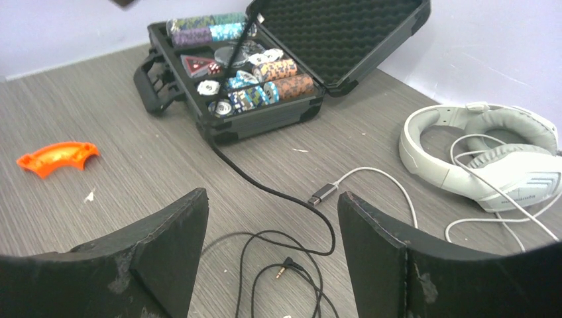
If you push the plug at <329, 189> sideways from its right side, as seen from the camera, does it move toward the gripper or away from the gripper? toward the gripper
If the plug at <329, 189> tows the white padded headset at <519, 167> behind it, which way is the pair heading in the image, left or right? left
